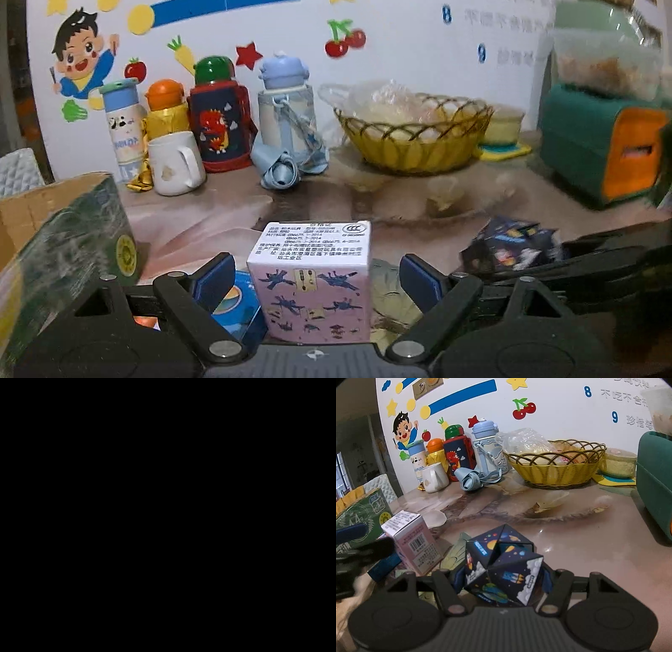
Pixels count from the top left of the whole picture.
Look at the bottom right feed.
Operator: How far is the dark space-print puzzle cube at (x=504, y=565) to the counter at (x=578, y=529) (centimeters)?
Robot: 14.4
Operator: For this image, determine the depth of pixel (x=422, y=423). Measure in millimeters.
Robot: 545
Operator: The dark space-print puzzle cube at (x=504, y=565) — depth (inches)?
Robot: 4.0
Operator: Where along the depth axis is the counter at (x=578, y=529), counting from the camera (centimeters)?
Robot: 20.1
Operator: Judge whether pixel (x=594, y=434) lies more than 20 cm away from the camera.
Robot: Yes.
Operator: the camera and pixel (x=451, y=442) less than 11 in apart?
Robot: No.
